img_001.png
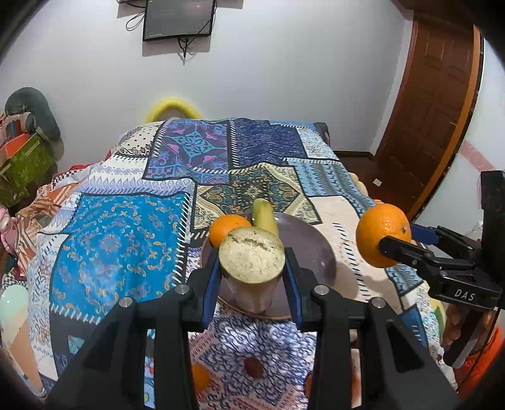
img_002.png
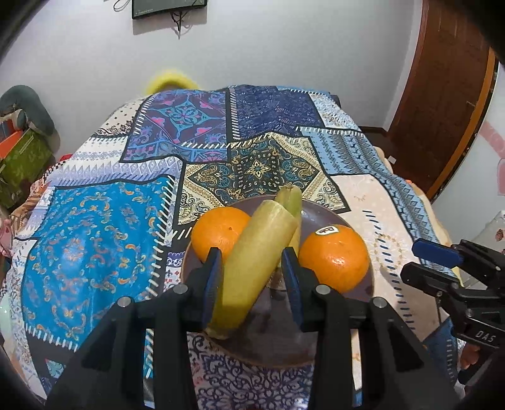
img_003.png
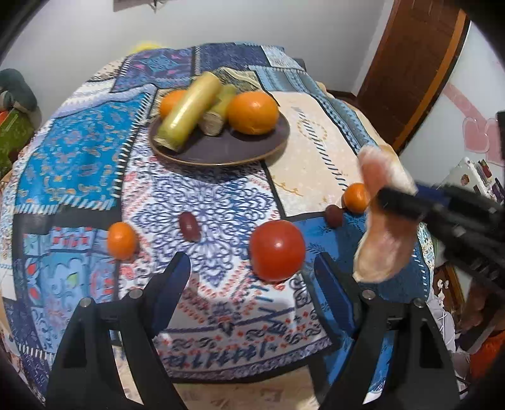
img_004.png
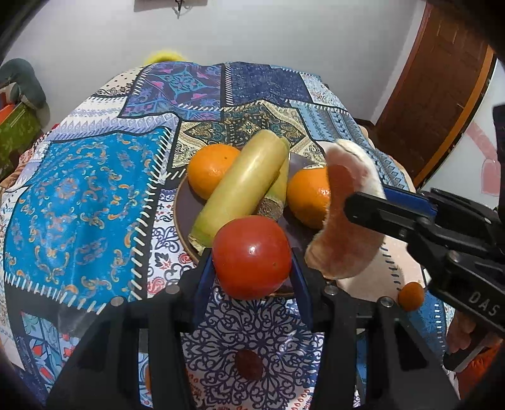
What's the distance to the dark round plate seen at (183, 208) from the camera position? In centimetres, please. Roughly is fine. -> 18 cm
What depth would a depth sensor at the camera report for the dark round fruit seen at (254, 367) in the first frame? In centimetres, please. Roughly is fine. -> 16 cm
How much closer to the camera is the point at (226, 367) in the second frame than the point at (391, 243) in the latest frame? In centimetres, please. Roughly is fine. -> 9 cm
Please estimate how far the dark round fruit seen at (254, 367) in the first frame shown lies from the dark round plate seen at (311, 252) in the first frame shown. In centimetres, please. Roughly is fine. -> 19 cm
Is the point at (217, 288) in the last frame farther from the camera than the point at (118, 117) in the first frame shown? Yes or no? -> No
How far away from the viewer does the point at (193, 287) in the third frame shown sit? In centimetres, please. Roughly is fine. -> 14 cm
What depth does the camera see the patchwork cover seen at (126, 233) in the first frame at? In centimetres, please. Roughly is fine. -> 25 cm
